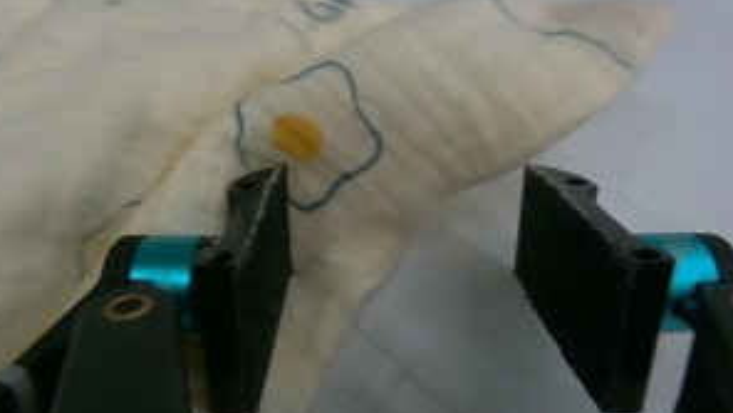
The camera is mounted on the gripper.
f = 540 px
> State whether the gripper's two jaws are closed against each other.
No, the two jaws are apart with a gap between them.
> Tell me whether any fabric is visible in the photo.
Yes, there is a cream-coloured fabric with a printed pattern.
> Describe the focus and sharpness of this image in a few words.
Slightly soft and grainy
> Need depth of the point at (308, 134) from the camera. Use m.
Around 0.097 m.
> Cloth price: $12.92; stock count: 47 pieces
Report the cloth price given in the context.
$12.92
